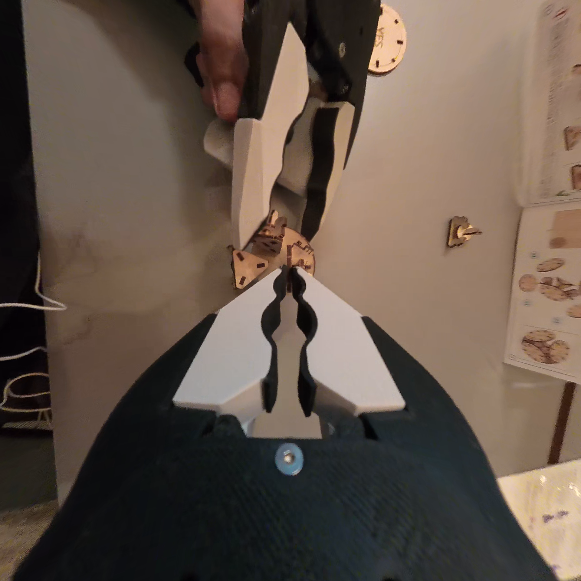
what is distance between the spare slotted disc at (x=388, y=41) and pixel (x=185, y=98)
18.5 centimetres.
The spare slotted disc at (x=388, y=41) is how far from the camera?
21.6 centimetres.
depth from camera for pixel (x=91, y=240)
19.9 centimetres.
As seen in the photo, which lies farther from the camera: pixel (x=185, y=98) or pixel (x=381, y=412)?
Pixel (x=185, y=98).
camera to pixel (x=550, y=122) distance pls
23.5 centimetres.
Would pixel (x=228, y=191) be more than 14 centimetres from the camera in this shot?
Yep.
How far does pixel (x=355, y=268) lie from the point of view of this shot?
24.4 centimetres.
